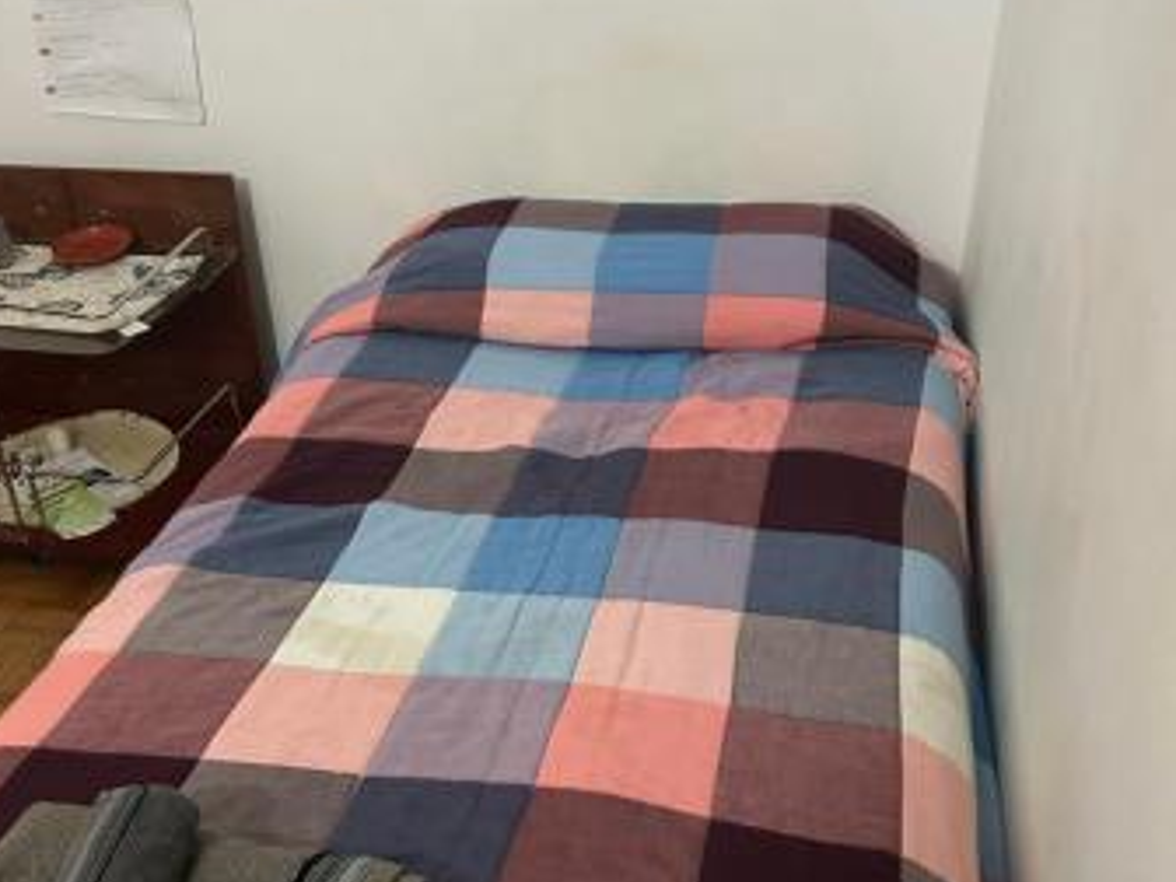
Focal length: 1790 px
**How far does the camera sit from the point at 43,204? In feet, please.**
approximately 8.9 ft

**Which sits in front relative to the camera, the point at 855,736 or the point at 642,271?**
the point at 855,736

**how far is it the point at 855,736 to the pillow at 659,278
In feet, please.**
approximately 2.8 ft

